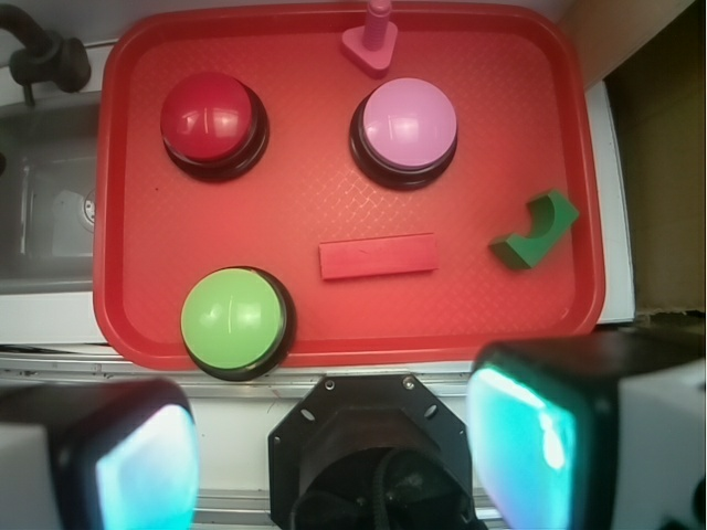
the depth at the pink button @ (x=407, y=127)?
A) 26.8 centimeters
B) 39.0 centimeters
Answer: A) 26.8 centimeters
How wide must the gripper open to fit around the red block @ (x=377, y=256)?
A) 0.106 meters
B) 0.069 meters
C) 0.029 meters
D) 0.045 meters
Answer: C) 0.029 meters
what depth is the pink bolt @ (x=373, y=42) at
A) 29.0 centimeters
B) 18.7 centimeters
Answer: A) 29.0 centimeters
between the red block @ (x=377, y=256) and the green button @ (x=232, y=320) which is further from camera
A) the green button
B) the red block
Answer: B) the red block
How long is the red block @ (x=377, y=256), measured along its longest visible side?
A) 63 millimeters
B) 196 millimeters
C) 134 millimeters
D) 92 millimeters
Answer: D) 92 millimeters
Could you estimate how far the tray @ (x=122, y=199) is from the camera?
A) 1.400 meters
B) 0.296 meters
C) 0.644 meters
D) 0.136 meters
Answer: B) 0.296 meters
